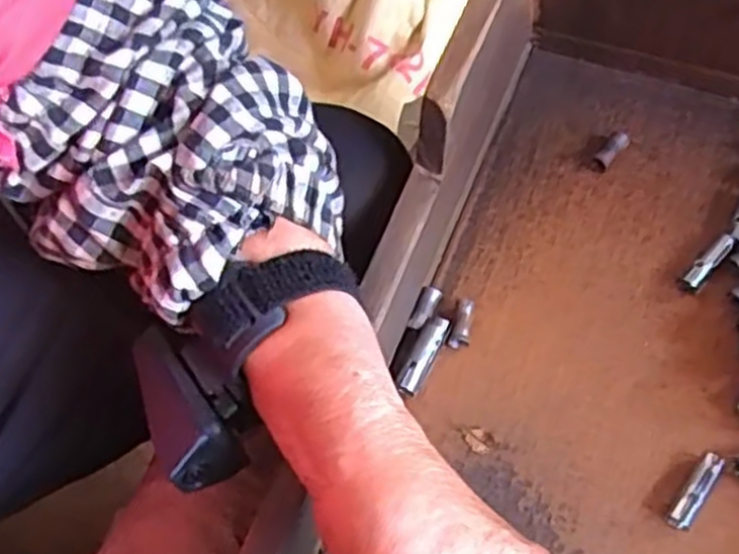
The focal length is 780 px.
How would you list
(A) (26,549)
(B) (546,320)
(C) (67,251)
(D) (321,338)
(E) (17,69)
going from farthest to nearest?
(A) (26,549)
(B) (546,320)
(C) (67,251)
(E) (17,69)
(D) (321,338)

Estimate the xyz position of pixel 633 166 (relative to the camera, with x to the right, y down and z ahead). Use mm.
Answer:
(152, -63, 439)

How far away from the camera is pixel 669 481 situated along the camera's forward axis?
349 mm

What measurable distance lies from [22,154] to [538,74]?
0.290 metres

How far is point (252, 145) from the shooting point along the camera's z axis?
0.327 m

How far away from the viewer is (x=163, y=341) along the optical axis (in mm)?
346

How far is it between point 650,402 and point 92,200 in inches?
10.54

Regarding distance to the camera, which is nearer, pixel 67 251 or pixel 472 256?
pixel 67 251

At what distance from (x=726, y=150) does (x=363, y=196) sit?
20.9cm

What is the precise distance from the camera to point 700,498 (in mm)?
336

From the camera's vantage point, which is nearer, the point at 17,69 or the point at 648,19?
the point at 17,69

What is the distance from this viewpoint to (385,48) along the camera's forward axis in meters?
0.707

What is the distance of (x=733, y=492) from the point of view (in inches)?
13.43

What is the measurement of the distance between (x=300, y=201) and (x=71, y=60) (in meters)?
0.104

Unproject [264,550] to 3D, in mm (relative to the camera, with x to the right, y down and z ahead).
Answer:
(-41, 110, 316)

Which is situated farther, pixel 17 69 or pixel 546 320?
pixel 546 320

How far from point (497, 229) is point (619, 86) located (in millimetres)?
123

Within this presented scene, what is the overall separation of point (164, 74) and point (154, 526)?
0.206 meters

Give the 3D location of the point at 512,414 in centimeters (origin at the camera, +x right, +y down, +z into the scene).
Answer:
(7.1, 6.9, 38.0)

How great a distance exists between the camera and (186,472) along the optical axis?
0.314m

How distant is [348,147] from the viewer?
1.389 feet

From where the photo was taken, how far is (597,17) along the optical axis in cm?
44.4

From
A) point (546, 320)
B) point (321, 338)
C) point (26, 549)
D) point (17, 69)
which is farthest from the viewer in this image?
point (26, 549)
